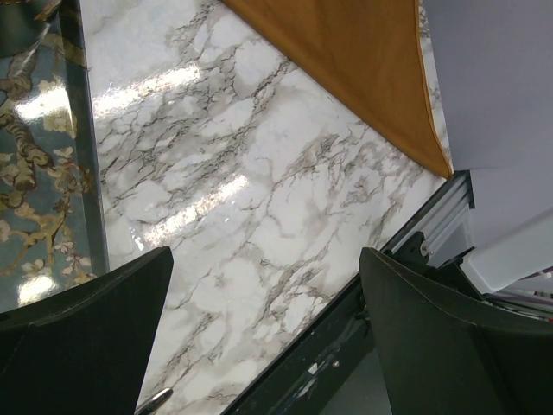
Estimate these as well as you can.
<question>How far is the patterned tray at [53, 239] beyond where the jaws currently end, along the gripper axis?</question>
<answer>0.073 m.</answer>
<question>Estimate the left/right move needed to align the gripper with the patterned tray.</question>
<answer>0.174 m to the left.</answer>
